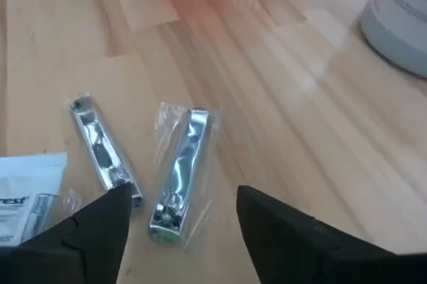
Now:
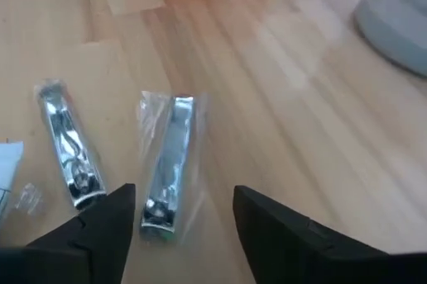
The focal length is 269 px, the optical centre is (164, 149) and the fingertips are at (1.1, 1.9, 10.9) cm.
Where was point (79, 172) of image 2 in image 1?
[116, 177]
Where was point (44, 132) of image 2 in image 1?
[78, 141]
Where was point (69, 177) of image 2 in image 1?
[108, 182]
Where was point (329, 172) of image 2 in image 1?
[342, 172]
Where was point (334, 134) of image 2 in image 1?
[344, 135]
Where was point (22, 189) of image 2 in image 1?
[66, 194]
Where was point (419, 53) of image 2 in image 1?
[419, 56]
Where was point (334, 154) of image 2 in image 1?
[346, 154]
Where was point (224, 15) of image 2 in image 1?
[235, 25]
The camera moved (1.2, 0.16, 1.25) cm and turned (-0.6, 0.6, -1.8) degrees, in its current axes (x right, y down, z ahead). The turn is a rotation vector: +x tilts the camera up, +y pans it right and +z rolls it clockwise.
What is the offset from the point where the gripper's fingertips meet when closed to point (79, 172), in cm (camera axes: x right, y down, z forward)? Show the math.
Match in image 1: (116, 177)
Lens distortion: small
Corrected for the turn = (116, 177) rotated by (0.6, -0.6, 1.8) degrees = (112, 173)
Parallax in x = 112 − 79 = 33 px
Pixels from centre = 112 − 164 = -52 px
Depth = (focal length × move right − pixels from centre × move ahead) / parallax = (269 × 1.2 − (-52) × 1.25) / 33 = (322.8 − (-65)) / 33 = 387.8 / 33 = 11.8 cm
Right of the camera = (x − centre x) × depth / focal length = (79 − 164) × 11.8 / 269 = -3.7 cm
Down from the camera = (y − centre y) × depth / focal length = (172 − 149) × 11.8 / 269 = 1.0 cm
From the fingertips = (right, down, depth) − fingertips = (-3.7, 1.0, 11.8) − (1.1, 1.9, 10.9) = (-4.8, -0.9, 0.9) cm
Would the fingertips close on that exact spot? maybe
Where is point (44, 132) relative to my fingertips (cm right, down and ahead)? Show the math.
Match in image 1: (78, 141)
Lens distortion: small
Corrected for the turn = (78, 141) rotated by (0.6, -0.6, 1.8) degrees = (75, 135)
Parallax in x = 75 − 44 = 31 px
Pixels from centre = 75 − 164 = -89 px
Depth = (focal length × move right − pixels from centre × move ahead) / parallax = (269 × 1.2 − (-89) × 1.25) / 31 = (322.8 − (-111.25)) / 31 = 434.05 / 31 = 14.0 cm
Right of the camera = (x − centre x) × depth / focal length = (44 − 164) × 14.0 / 269 = -6.2 cm
Down from the camera = (y − centre y) × depth / focal length = (132 − 149) × 14.0 / 269 = -0.9 cm
From the fingertips = (right, down, depth) − fingertips = (-6.2, -0.9, 14.0) − (1.1, 1.9, 10.9) = (-7.3, -2.8, 3.1) cm
Would the fingertips close on that exact spot? no
